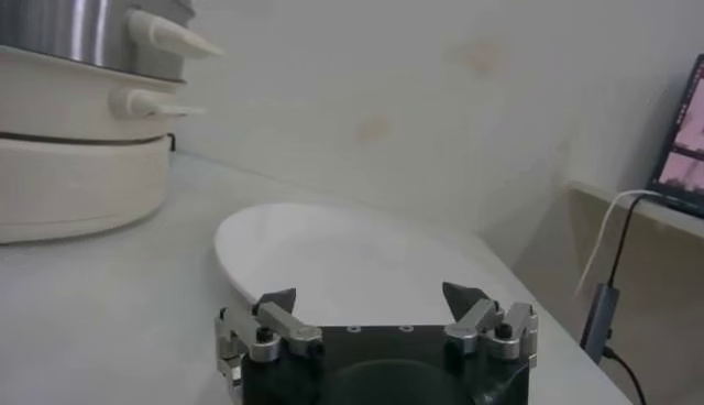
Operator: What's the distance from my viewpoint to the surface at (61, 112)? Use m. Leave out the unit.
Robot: 0.271
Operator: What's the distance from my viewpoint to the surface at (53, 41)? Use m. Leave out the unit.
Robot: 0.251
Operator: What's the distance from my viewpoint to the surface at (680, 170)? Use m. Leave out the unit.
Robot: 0.643
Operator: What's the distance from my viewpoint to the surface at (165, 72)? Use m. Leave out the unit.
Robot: 0.339
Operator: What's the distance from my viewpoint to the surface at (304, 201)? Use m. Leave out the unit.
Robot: 0.617
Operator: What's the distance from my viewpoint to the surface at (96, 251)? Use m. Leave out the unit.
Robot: 0.314
